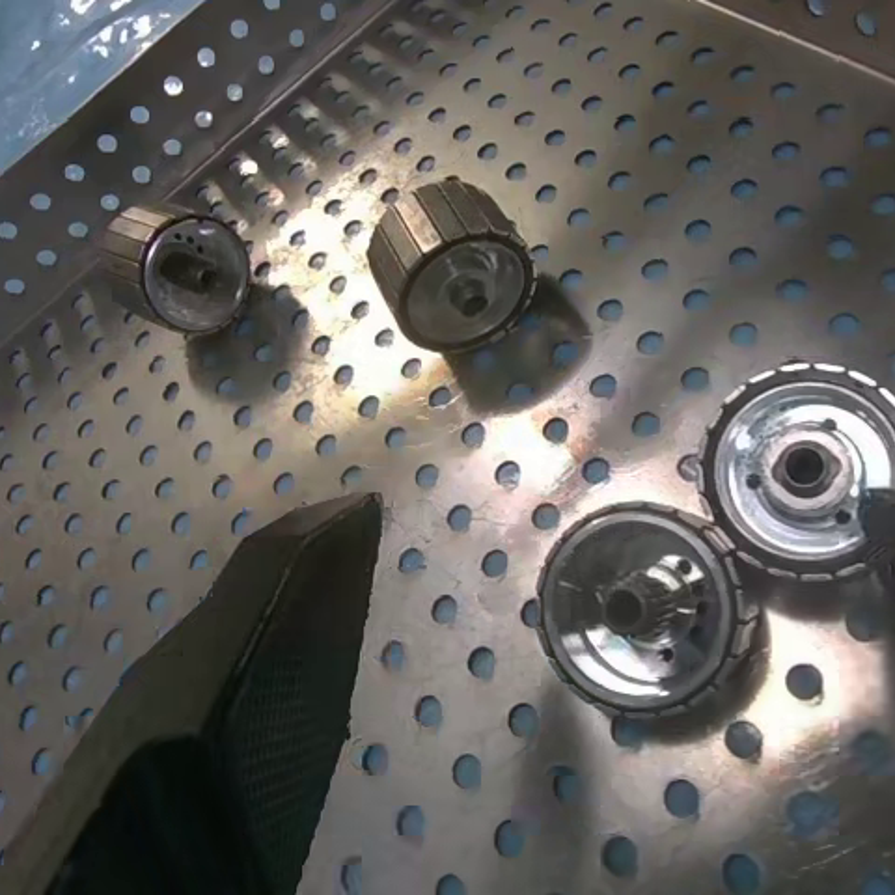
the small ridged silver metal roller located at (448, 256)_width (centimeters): 3
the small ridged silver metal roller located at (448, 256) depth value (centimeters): 16
